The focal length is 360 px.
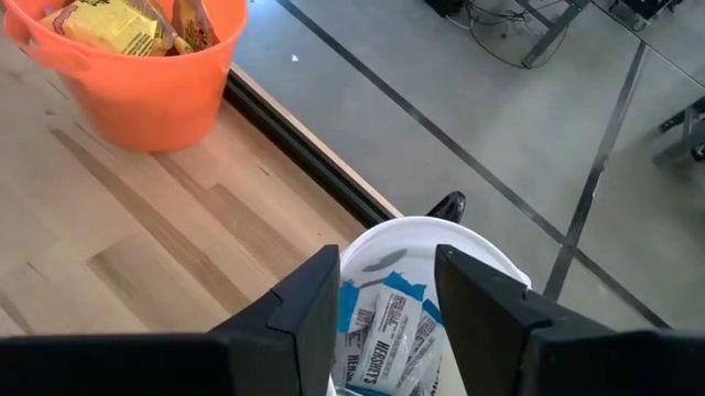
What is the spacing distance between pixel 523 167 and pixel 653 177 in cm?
124.9

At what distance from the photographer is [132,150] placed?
0.303 m

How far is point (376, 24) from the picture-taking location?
216.7cm

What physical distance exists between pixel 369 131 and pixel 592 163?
1.558 metres

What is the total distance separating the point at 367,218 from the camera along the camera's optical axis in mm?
346

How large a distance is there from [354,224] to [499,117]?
80.87 inches

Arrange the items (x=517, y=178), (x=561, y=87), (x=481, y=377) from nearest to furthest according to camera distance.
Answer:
(x=481, y=377) → (x=517, y=178) → (x=561, y=87)

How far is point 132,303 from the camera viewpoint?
0.247 meters

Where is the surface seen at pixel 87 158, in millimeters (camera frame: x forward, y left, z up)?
(286, 220, 31)

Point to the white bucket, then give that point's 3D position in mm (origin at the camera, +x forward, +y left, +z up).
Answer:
(484, 248), at (238, -82, -33)

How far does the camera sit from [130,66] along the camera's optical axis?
216mm

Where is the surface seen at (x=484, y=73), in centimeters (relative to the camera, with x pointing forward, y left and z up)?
(234.7, -81.6, 82.3)

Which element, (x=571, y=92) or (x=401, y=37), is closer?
(x=401, y=37)

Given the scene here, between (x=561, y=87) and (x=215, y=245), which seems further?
(x=561, y=87)

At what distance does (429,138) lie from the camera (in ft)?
5.968

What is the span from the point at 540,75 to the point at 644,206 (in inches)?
45.00

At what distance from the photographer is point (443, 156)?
1.784 m

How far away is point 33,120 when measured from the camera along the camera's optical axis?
11.25 inches
